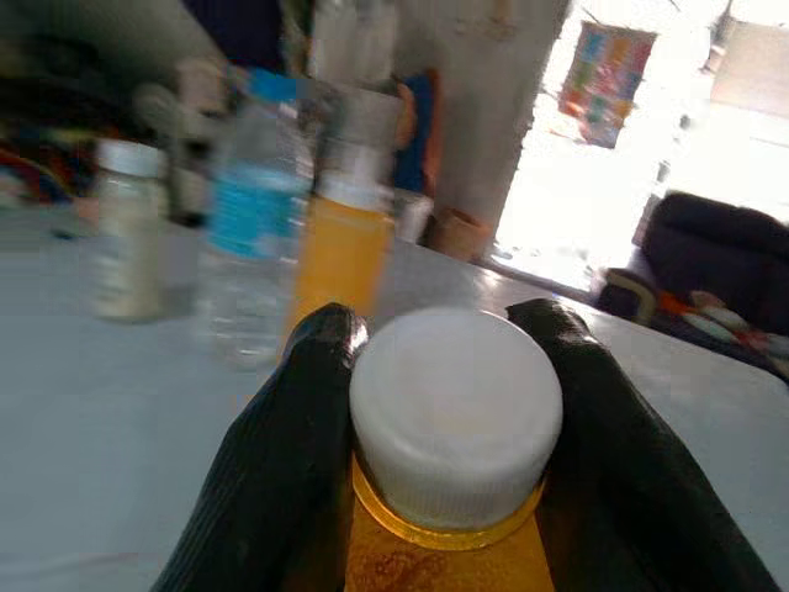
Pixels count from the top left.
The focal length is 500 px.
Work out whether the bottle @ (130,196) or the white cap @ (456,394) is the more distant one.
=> bottle
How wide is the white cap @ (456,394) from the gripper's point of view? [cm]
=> 2.6
